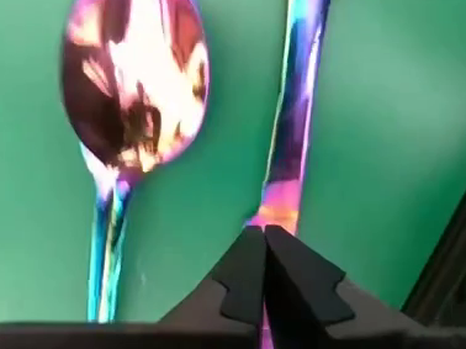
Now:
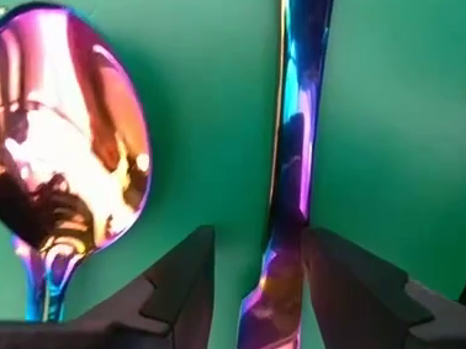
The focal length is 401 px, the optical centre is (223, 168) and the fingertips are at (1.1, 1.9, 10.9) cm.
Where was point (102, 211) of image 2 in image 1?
[171, 119]
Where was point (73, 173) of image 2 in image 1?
[151, 82]
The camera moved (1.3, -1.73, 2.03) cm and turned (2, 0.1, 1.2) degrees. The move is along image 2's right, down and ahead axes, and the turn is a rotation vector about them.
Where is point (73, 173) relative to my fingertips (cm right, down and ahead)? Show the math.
In image 1: (151, 82)
Lens distortion: small
Without the rotation = (151, 82) rotated by (-2, -0.1, -1.2) degrees = (149, 98)
Shift in x = 149 − 73 = 76 px
Pixels from centre = 149 − 223 = -74 px
Depth = (focal length × move right − pixels from centre × move ahead) ÷ shift = (401 × 1.3 − (-74) × 2.03) ÷ 76 = (521.3 − (-150.22)) ÷ 76 = 671.52 ÷ 76 = 8.8 cm
Right of the camera = (x − centre x) × depth ÷ focal length = (73 − 223) × 8.8 ÷ 401 = -3.3 cm
Down from the camera = (y − centre y) × depth ÷ focal length = (173 − 168) × 8.8 ÷ 401 = 0.1 cm
From the fingertips = (right, down, depth) − fingertips = (-3.3, 0.1, 8.8) − (1.1, 1.9, 10.9) = (-4.4, -1.8, -2.1) cm
Between the fingers? no
